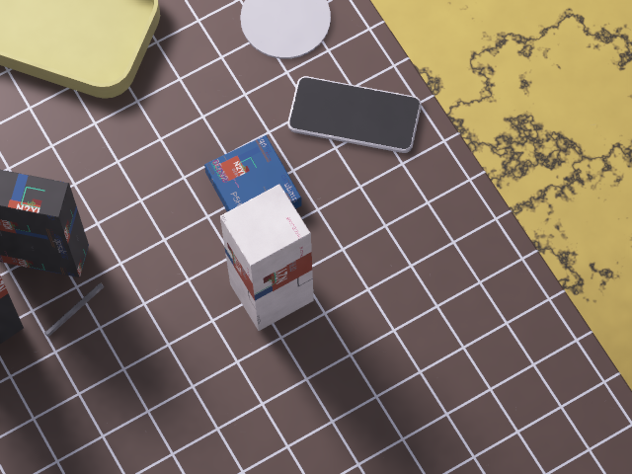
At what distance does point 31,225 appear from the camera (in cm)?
215.1

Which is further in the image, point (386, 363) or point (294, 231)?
point (386, 363)

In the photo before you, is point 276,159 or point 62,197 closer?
point 62,197

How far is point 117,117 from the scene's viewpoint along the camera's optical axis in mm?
2347

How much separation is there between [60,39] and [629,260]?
1.175 meters

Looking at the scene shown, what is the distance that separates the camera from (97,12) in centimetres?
239.4

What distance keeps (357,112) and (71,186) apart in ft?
1.100

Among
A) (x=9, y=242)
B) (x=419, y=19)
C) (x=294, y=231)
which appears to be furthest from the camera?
(x=419, y=19)

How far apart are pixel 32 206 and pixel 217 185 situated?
0.826 feet

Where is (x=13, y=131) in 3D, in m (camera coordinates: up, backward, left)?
(0.120, -2.342, 0.345)

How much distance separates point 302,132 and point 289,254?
27.4cm

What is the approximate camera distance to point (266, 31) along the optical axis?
2.380 metres

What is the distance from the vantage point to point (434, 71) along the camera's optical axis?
10.950 ft

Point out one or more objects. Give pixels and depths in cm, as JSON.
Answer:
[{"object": "box", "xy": [250, 174], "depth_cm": 229.0}]

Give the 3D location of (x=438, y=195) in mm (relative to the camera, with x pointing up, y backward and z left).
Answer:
(47, -2306, -138)

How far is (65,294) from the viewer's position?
89.29 inches

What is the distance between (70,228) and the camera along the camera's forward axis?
2.176 m

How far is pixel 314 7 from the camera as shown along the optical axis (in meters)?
2.391
